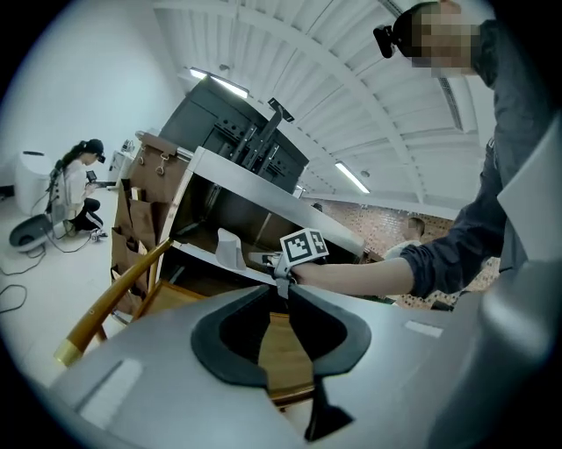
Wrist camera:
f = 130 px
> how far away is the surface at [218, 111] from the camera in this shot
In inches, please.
28.1
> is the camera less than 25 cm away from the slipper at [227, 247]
No.
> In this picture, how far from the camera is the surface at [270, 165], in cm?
101.4
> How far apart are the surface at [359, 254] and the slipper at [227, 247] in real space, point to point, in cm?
57.7
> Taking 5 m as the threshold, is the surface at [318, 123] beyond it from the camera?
No.
